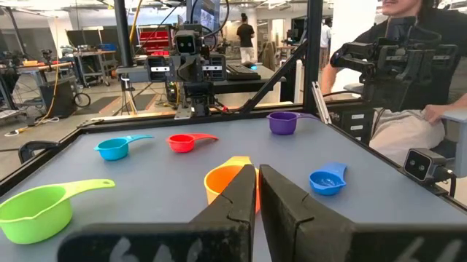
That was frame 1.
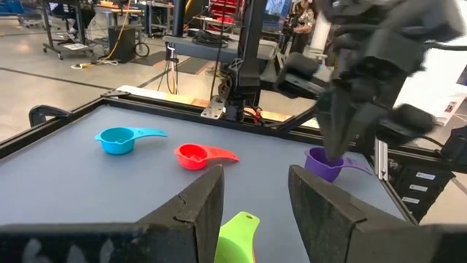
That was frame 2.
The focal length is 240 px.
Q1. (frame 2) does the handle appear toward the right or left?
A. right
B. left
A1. A.

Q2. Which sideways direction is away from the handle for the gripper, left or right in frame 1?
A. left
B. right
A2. B.

